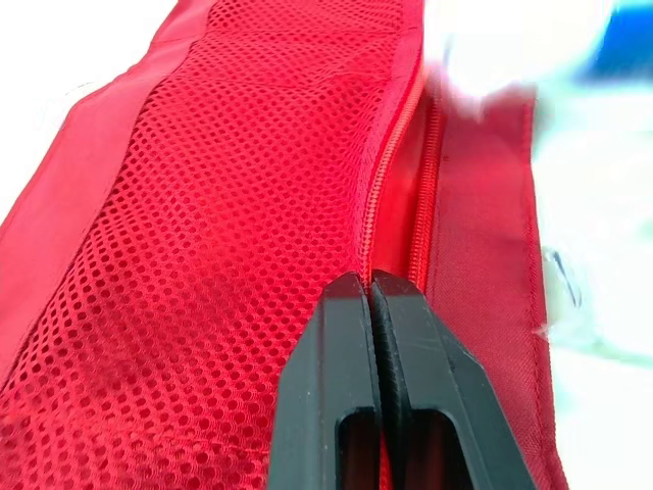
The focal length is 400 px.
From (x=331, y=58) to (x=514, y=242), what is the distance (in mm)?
101

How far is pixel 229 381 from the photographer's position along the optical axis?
9.9cm

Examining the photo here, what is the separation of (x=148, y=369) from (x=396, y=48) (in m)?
0.143

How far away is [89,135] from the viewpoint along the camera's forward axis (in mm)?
160

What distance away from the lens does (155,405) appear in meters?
0.097

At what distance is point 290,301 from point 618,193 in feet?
0.364

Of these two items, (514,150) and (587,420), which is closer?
(587,420)

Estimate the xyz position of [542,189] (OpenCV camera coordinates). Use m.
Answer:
(0.071, -0.019, 0.132)

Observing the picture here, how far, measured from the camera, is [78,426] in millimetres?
98

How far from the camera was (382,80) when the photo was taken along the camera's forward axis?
149 mm

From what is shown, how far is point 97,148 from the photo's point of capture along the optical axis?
154 millimetres

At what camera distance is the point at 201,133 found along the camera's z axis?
0.479 feet

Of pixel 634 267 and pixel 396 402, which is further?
pixel 634 267

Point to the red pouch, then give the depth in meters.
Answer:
[205,204], 0.131 meters

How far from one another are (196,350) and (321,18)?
15.1 centimetres

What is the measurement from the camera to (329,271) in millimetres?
112

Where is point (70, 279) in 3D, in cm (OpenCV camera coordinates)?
(-7.9, 1.0, 12.1)

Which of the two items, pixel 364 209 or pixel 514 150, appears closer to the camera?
pixel 364 209
